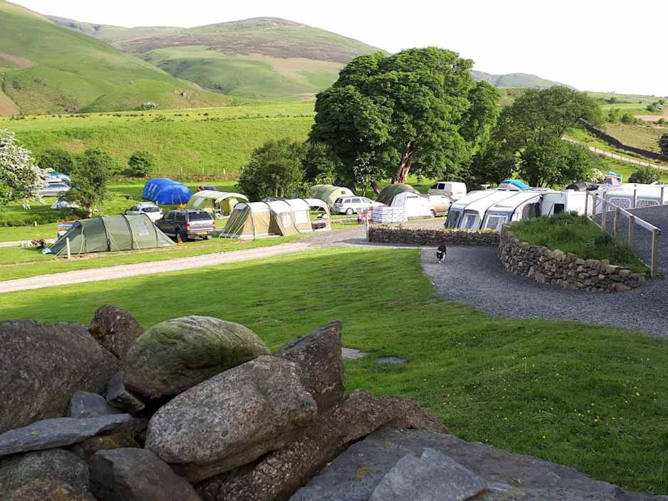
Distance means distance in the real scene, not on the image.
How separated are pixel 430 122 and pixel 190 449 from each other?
186ft

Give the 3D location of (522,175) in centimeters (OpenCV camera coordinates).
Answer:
(1987, -793, 6618)

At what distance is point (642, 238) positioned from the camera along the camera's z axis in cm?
2174

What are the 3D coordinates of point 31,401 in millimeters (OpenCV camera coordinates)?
(-2373, 1188, 5217)

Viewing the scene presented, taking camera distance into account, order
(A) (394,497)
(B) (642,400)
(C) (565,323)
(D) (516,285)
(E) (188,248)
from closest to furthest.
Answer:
(A) (394,497)
(B) (642,400)
(C) (565,323)
(D) (516,285)
(E) (188,248)

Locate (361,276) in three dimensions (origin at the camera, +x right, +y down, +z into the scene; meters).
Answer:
(1.03, 0.96, 23.52)

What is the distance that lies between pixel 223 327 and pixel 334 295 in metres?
15.1

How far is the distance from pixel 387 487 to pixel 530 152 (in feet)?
214

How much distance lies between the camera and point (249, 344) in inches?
227

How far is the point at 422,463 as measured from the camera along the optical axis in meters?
4.47

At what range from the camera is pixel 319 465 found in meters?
5.10

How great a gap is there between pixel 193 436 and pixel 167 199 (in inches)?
2244

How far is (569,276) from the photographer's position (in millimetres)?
18371

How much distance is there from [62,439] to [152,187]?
60.1 m

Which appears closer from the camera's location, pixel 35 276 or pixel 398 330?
pixel 398 330

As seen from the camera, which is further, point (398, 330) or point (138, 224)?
point (138, 224)

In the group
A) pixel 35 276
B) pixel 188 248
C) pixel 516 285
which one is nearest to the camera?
pixel 516 285

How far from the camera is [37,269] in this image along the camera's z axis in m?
29.1

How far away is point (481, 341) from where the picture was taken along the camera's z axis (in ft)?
41.4

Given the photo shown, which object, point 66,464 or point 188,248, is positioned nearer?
point 66,464

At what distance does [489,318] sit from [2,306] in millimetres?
15543

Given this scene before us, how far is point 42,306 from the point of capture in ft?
69.1

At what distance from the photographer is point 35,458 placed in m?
4.44
